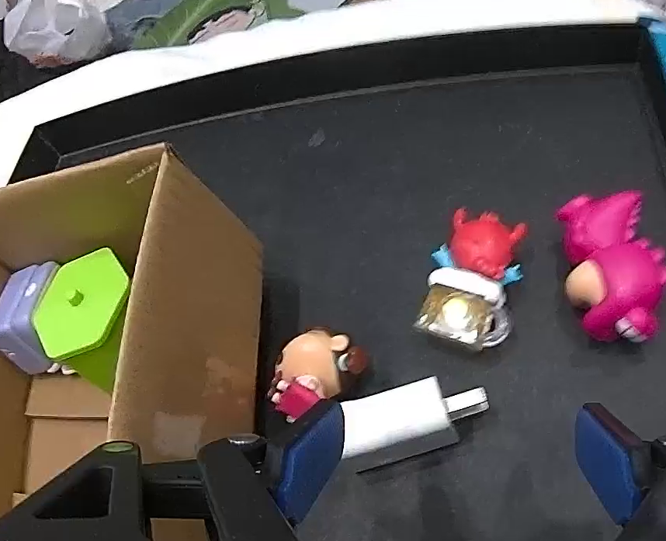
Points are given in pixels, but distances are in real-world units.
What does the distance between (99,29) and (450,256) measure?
1256 mm

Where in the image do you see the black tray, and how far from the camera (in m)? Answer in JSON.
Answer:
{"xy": [364, 135], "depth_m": 0.321}

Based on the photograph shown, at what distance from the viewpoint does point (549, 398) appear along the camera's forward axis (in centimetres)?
22.7

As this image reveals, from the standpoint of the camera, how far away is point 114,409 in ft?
0.543

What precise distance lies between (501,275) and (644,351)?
7.3 cm

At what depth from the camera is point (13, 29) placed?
1119mm

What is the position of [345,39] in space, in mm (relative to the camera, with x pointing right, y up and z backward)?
(3, 156, -372)

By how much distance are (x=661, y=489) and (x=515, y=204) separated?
0.717 ft

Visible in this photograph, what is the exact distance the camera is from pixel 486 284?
232 mm

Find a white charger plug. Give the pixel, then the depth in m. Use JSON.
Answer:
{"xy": [404, 421], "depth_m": 0.206}

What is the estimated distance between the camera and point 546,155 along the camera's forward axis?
27.9cm

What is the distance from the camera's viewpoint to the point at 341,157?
31.8cm

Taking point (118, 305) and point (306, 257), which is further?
point (306, 257)

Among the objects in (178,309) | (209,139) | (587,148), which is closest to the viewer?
(178,309)

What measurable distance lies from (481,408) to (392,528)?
63mm

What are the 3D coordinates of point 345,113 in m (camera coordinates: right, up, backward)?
(0.006, 0.092, -0.333)

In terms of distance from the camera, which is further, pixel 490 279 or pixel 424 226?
pixel 424 226

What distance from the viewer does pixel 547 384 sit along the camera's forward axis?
23.0 centimetres

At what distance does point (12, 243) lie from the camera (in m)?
0.273
